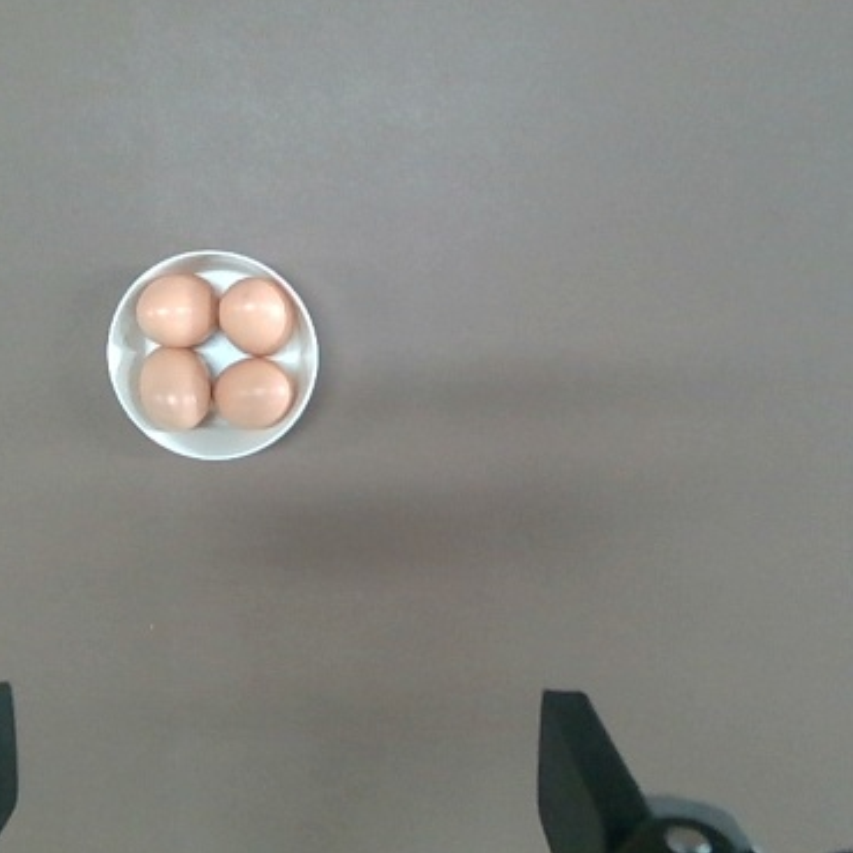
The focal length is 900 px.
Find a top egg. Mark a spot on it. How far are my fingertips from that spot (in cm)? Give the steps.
Where the fingertips would meet: pixel (286, 710), depth: about 16.4 cm
Top egg: pixel (179, 301), depth: about 49.5 cm
Ahead = object depth - fingertip depth = 49.5 - 16.4 = 33.1 cm
Right of the fingertips: about -8.1 cm
Down from the fingertips: about -10.6 cm
Distance = sqrt(ahead^2 + right^2 + down^2) = sqrt(33.1^2 + (-8.1)^2 + (-10.6)^2) = 35.7 cm
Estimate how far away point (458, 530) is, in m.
0.56
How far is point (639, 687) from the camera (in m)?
0.57
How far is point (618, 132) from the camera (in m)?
0.52
